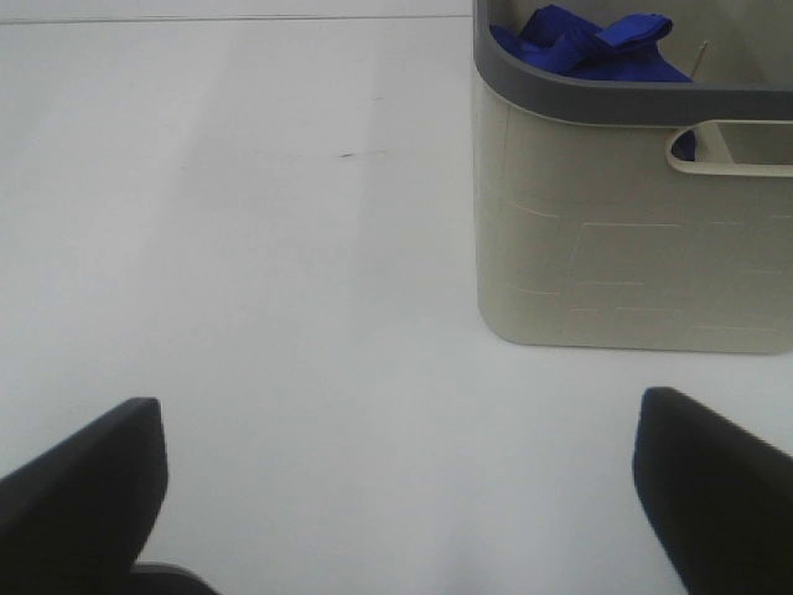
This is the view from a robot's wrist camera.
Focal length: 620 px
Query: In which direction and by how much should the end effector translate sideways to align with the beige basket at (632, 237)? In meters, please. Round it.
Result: 0.13 meters right
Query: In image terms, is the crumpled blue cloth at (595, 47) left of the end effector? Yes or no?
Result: No
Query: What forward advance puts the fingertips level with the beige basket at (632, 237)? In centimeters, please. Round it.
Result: 20 centimeters
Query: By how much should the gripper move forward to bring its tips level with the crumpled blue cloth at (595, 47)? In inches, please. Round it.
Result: 15 inches
